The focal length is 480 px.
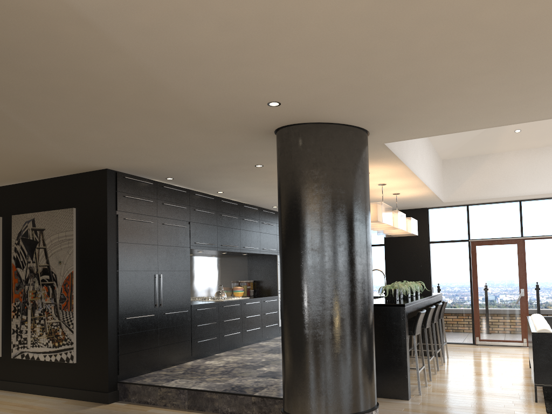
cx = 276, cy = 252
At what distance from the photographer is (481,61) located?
3.01m

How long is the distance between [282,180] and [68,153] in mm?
2355

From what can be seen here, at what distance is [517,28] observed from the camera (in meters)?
2.61

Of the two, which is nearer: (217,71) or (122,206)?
(217,71)

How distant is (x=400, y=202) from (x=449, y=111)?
508cm

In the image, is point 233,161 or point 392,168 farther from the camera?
point 392,168

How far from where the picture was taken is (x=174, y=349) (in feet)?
21.5

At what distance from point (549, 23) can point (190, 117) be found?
2565 mm

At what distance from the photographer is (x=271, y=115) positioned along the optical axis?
12.8ft

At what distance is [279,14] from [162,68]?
3.08 ft

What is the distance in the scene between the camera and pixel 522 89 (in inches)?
137

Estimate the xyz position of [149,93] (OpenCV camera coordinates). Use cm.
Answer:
(-90, -113, 339)

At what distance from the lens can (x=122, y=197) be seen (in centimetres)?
578

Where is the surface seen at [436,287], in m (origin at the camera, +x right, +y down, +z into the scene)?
(3.25, 0.69, 9.60)

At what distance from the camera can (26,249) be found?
615 cm

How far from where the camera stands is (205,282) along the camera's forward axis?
845 cm

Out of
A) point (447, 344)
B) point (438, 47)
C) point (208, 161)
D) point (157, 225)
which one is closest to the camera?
point (438, 47)

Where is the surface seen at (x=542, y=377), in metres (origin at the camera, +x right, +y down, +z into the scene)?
(2.84, 1.32, 5.06)

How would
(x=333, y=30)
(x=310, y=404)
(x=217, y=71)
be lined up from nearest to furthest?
(x=333, y=30)
(x=217, y=71)
(x=310, y=404)

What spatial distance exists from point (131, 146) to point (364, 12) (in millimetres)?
2976

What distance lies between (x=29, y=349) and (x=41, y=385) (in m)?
0.47

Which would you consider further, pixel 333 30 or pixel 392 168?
pixel 392 168

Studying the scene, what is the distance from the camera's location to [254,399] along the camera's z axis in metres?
4.78
